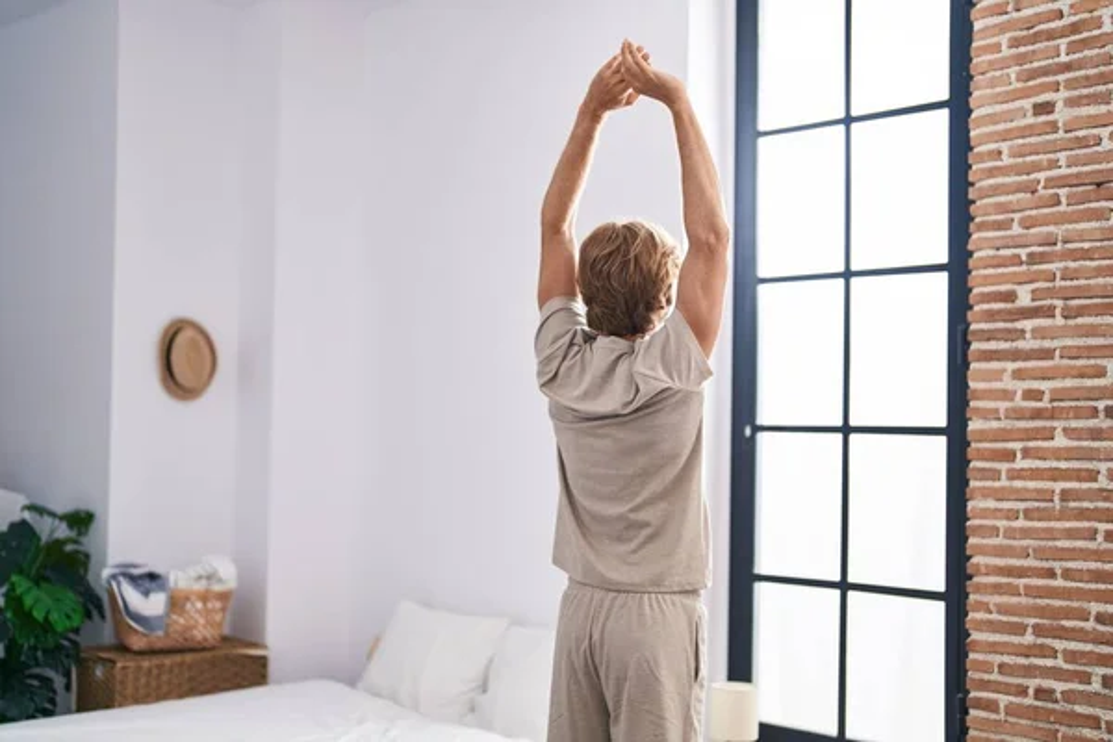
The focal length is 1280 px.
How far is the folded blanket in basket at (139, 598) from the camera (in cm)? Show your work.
Endpoints: (141, 563), (142, 632)
Actual span ≈ 25.3 cm
Apparent span = √((142 - 141)² + (632 - 563)²) = 69 px
Depth = focal length × actual span / apparent span = 1280 × 25.3 / 69 = 469.3 cm
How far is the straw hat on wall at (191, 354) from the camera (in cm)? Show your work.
Endpoints: (187, 318), (187, 401)
Actual span ≈ 33.0 cm
Apparent span = 401 - 318 = 83 px
Depth = focal length × actual span / apparent span = 1280 × 33.0 / 83 = 508.9 cm
